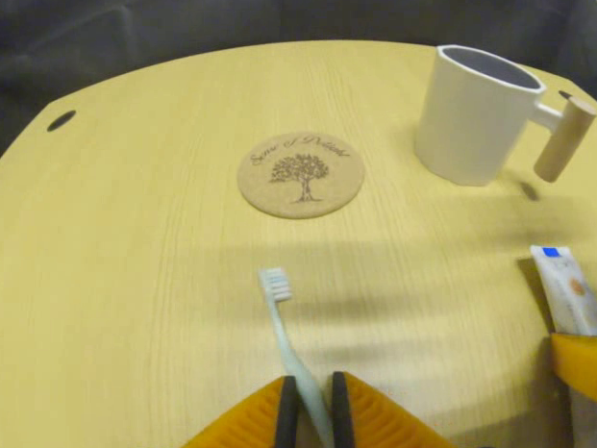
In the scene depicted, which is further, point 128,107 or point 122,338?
point 128,107

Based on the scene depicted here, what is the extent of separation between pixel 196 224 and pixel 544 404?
29.2 centimetres

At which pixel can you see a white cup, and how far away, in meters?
(473, 119), 0.183 meters

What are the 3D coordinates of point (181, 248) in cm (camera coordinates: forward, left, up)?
(20.9, 8.4, -1.8)

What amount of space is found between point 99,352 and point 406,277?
0.219 metres

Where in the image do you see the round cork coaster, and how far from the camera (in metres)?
(300, 175), 0.238 metres

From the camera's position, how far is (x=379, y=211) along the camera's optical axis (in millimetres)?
218

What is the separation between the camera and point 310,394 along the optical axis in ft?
0.448

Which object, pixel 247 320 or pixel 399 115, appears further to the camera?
pixel 399 115

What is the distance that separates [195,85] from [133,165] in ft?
0.575

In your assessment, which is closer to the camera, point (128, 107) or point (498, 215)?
point (498, 215)

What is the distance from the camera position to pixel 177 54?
0.559 m

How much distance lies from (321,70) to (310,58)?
5.6 centimetres

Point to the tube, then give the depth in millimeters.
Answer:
[569,287], 143 millimeters

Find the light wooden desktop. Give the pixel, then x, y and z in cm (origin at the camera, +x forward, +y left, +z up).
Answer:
(100,287), at (19.4, 15.1, -5.0)

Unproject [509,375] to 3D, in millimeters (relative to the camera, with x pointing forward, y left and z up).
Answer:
(137, -134, -104)

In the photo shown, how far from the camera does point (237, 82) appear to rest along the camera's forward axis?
1.159 ft

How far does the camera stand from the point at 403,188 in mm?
230

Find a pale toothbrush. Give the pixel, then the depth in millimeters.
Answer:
(302, 375), 147 millimeters

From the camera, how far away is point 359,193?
0.750ft

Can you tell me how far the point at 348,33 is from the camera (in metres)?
0.526

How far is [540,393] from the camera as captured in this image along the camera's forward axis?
12.5 cm
